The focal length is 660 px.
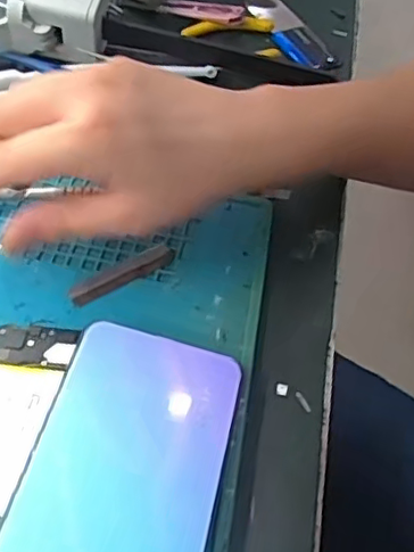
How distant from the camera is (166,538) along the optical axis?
265 mm

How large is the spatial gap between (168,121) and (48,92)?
5.5cm

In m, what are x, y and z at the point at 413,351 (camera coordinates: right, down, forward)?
(0.395, 0.137, 1.301)

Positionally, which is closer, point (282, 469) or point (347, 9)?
point (282, 469)

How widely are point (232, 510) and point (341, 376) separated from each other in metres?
0.37

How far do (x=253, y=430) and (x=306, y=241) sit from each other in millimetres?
110

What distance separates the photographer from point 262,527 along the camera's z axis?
277 mm

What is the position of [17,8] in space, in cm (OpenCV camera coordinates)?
(-11.8, -16.6, 39.0)

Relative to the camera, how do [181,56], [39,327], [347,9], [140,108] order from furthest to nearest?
1. [347,9]
2. [181,56]
3. [39,327]
4. [140,108]

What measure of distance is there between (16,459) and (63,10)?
10.47 inches

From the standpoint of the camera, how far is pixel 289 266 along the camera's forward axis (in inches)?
13.82

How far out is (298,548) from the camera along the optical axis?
0.28 meters

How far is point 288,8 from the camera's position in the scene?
494mm

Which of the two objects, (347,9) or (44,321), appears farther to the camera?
(347,9)

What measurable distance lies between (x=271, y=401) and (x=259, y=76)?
226 millimetres

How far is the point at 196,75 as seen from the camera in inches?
17.19

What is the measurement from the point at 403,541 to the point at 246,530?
31.6 centimetres

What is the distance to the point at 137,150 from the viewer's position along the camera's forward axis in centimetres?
27.6

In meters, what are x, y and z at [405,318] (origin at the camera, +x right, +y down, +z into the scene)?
(0.381, 0.075, 1.299)

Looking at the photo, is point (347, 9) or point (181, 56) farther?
point (347, 9)

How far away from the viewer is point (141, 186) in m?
0.28

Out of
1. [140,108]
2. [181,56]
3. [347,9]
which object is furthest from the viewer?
[347,9]

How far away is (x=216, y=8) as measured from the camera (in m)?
0.47
